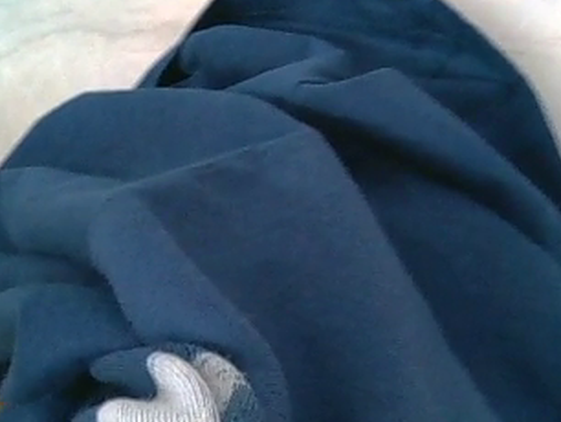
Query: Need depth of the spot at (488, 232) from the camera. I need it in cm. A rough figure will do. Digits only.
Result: 22
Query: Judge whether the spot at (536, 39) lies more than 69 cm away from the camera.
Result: No
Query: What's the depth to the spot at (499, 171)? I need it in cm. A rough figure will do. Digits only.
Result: 23
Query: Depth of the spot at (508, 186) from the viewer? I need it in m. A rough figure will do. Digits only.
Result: 0.23
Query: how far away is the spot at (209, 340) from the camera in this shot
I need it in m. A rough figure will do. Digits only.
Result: 0.12
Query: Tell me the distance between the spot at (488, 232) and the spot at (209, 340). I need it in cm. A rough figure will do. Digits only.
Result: 13
